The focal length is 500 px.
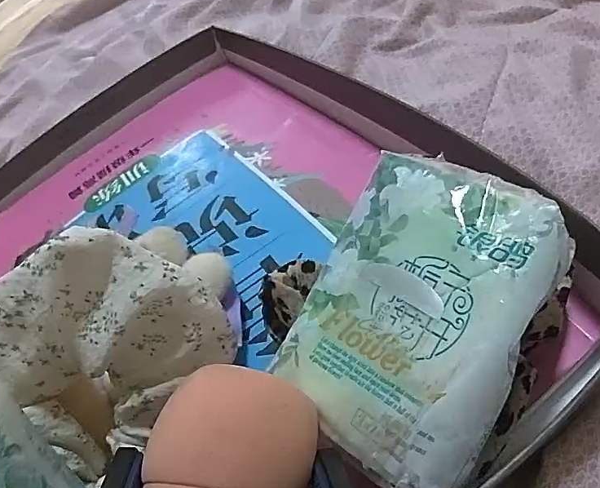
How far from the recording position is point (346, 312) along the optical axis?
119 millimetres

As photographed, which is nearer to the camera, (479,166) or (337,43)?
(479,166)

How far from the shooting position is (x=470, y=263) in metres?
0.11

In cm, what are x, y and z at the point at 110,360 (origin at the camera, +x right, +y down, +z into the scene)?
(-4.9, 3.0, 12.2)

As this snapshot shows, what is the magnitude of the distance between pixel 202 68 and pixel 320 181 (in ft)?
0.52

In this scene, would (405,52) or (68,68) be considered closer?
(405,52)

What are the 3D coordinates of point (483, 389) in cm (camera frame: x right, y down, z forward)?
(4.0, 3.0, 10.1)

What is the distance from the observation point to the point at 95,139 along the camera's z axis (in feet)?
1.03

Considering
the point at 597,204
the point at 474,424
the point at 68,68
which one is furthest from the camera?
the point at 68,68

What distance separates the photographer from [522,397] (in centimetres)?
11.6

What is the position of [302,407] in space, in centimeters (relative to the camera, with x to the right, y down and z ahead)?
(0.1, 3.6, 10.7)

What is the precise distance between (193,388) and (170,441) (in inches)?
0.51

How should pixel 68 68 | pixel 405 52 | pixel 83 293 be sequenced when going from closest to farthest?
pixel 83 293 < pixel 405 52 < pixel 68 68

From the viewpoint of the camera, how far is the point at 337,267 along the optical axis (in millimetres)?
126

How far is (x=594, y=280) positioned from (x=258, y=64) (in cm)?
22.7

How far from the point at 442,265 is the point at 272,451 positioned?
0.185 feet

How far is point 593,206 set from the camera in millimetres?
170

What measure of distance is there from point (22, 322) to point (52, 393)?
0.02 m

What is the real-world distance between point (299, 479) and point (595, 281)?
11.2 cm

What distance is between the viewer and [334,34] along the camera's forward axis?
29.5cm

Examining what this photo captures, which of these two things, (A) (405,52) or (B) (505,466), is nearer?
(B) (505,466)

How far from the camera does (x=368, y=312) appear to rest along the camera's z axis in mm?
116

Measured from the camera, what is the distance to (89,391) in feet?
0.42
